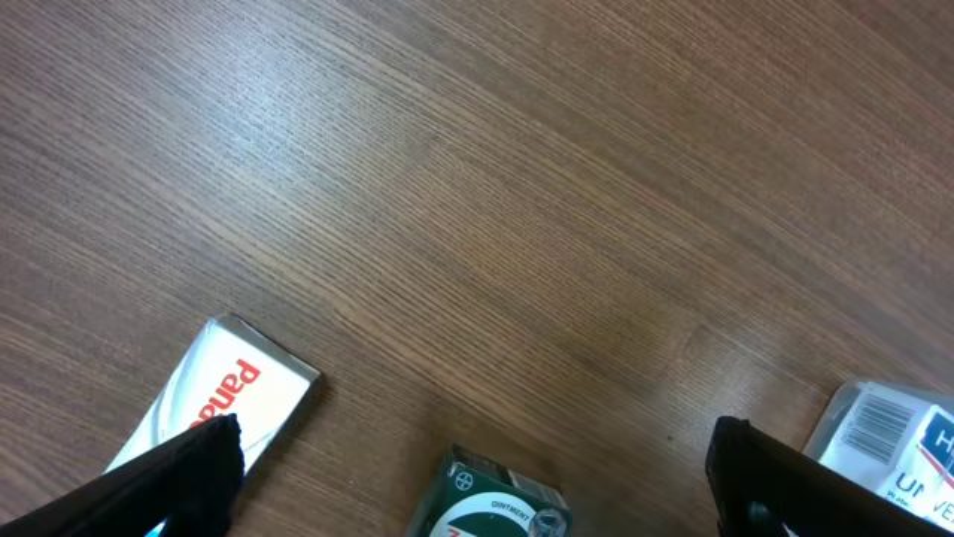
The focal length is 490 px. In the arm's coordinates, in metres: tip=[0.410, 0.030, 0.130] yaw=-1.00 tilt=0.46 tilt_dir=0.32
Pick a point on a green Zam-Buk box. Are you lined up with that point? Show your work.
Green Zam-Buk box: pixel (485, 501)
Going straight down, the gripper lands at: (441, 337)
Error right in the image ~ 0.019 m
Error up in the image ~ -0.069 m
Image right, in the arm's axes = (cos(yaw), sin(yaw)) = (cos(-1.00), sin(-1.00)) = (0.540, -0.841)
Image up, in the arm's axes = (-sin(yaw), cos(yaw)) = (0.841, 0.540)
Move = error right * image right + error up * image up = 0.019 * (0.540, -0.841) + (-0.069) * (0.841, 0.540) = (-0.048, -0.053) m
Goal = tip + move = (0.410, 0.030) + (-0.048, -0.053) = (0.362, -0.023) m
Distance to move = sqrt((-0.048)**2 + (-0.053)**2) = 0.072 m
Lined up (within 0.02 m)? 0.072 >= 0.02, so no
